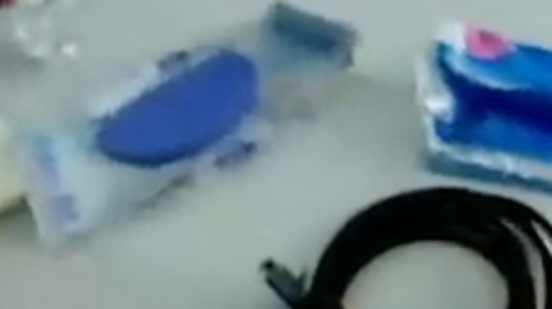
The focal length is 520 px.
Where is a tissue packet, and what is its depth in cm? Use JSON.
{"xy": [84, 190], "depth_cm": 29.2}
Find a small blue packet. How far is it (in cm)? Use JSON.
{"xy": [533, 116], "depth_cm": 22.4}
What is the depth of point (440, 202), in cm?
21.2
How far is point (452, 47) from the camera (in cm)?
25.2
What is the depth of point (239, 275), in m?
0.23
